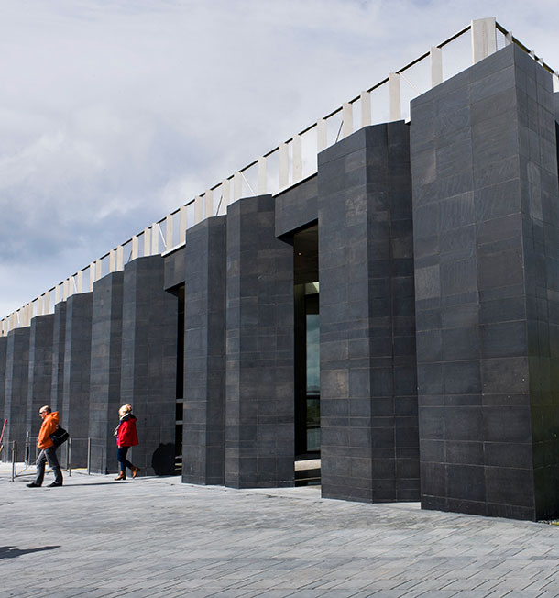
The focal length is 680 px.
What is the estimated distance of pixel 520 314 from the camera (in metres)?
11.3

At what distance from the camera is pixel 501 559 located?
816 centimetres

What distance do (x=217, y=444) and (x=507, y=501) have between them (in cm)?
904

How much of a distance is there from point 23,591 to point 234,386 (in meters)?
10.6

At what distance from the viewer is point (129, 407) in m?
20.4

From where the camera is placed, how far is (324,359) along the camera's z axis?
15.0 metres

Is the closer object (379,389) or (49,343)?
(379,389)

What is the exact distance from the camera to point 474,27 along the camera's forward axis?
41.5 ft

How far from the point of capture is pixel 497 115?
1200cm

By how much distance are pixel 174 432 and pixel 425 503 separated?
474 inches

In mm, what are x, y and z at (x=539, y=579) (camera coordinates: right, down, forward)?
(2732, 2944, 7199)

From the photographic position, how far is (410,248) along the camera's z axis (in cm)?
1408

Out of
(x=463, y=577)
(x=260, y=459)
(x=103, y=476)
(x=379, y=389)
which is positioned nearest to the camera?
(x=463, y=577)

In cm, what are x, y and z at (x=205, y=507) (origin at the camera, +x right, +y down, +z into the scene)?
(-145, 411, 1349)

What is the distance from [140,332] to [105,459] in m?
4.50

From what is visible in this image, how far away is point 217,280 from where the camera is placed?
1900 centimetres

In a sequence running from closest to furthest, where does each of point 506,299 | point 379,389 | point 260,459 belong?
point 506,299, point 379,389, point 260,459

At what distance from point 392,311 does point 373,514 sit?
13.4 ft

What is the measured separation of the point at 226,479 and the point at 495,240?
9.56m

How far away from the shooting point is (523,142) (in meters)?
11.7

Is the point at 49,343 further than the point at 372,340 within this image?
Yes

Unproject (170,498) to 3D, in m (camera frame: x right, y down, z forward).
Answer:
(-2.42, 4.44, 15.23)

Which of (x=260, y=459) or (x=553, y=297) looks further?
(x=260, y=459)
